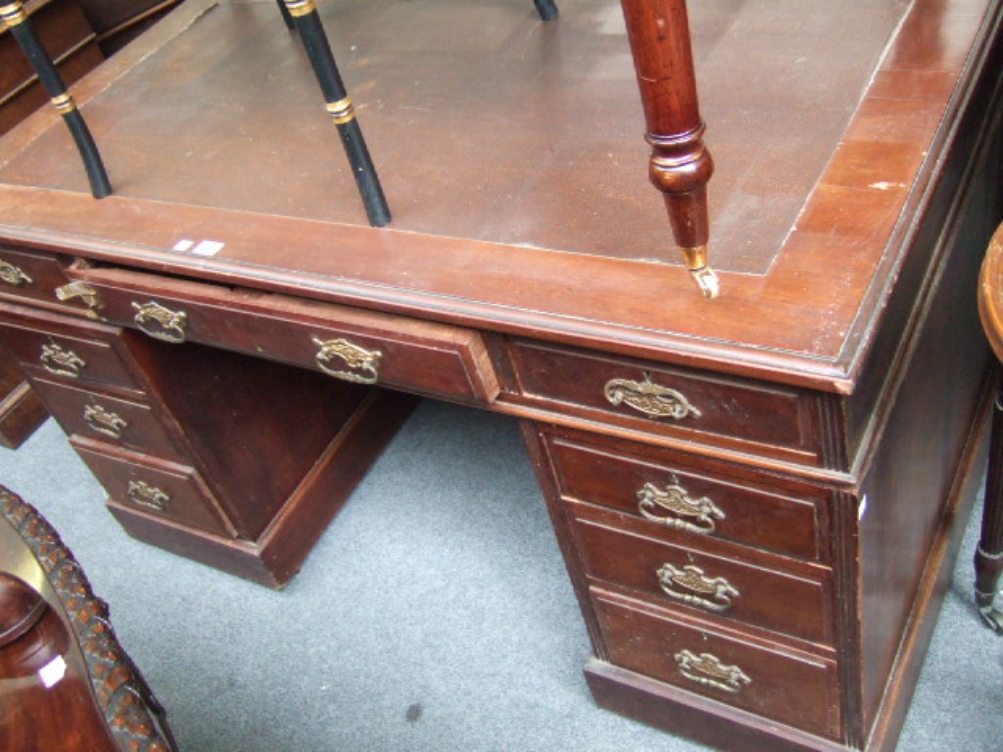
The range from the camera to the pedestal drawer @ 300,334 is 1.9 m.
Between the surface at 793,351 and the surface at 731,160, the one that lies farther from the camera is the surface at 731,160.
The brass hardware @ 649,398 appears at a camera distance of 1.7 m.
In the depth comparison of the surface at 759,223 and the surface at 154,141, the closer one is the surface at 759,223.
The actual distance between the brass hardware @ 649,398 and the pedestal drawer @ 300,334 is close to 0.5 m.
